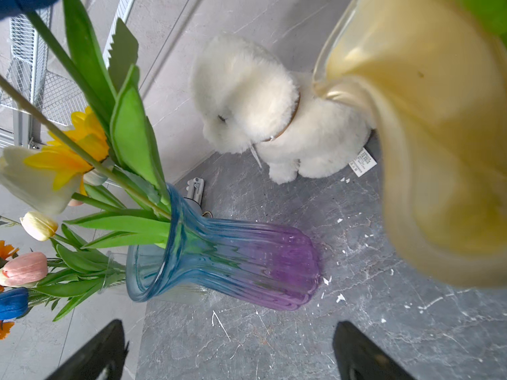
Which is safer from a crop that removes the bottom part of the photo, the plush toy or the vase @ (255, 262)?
the plush toy

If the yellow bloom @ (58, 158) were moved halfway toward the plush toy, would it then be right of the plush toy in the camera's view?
no

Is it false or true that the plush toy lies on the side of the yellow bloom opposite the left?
true

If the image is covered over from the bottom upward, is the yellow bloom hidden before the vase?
no

